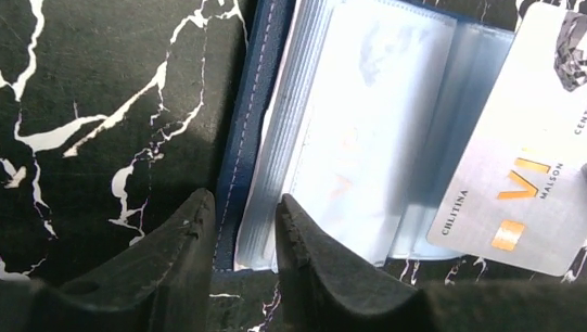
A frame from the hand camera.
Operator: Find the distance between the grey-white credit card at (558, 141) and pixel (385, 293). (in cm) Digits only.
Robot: 11.4
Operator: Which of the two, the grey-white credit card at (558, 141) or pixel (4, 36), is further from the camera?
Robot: grey-white credit card at (558, 141)
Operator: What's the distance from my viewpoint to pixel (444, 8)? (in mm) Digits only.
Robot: 181
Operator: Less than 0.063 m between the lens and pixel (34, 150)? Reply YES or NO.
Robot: NO.
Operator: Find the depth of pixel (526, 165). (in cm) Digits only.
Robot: 16.3
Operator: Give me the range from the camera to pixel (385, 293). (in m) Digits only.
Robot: 0.075
